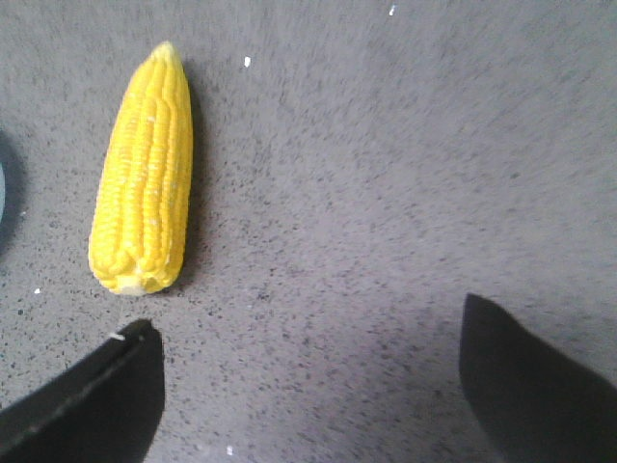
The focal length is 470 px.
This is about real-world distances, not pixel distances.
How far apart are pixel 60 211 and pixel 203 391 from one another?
15.6 cm

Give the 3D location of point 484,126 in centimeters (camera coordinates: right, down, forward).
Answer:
(11.7, -6.1, 31.2)

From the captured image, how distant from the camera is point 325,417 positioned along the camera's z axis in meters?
0.243

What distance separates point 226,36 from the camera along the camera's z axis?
0.375m

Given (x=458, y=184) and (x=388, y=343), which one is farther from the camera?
(x=458, y=184)

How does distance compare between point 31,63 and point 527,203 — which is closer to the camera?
point 527,203

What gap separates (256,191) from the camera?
307 millimetres

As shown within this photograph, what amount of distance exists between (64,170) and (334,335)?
217 millimetres

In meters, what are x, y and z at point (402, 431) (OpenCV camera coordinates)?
(0.048, 0.104, 0.236)

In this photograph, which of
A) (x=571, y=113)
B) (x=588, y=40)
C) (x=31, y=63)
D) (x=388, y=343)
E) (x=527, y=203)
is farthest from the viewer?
(x=31, y=63)

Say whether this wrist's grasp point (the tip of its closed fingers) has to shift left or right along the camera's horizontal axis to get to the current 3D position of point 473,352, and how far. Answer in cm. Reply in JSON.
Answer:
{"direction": "right", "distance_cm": 3.6}

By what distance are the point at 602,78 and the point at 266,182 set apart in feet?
0.771

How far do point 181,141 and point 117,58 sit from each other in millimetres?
136

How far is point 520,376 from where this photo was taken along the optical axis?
90mm

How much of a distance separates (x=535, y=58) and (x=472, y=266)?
16.6 centimetres

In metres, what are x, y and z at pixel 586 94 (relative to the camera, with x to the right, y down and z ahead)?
(0.185, -0.083, 0.316)

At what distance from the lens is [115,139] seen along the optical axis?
279 millimetres

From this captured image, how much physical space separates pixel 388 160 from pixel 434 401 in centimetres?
14.6

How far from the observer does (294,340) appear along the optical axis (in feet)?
0.856

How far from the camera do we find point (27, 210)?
1.039 ft

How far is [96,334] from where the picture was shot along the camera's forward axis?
0.898 ft

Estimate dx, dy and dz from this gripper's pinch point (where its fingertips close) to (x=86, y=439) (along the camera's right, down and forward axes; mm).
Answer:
(-40, 5, -36)

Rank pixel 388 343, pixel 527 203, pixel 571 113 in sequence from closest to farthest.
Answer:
pixel 388 343
pixel 527 203
pixel 571 113

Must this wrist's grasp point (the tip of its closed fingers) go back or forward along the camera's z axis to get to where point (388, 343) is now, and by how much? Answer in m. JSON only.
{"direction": "forward", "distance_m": 0.139}

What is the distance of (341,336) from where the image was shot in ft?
0.852

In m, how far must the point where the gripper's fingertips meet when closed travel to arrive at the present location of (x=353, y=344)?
0.147

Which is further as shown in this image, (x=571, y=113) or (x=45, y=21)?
(x=45, y=21)
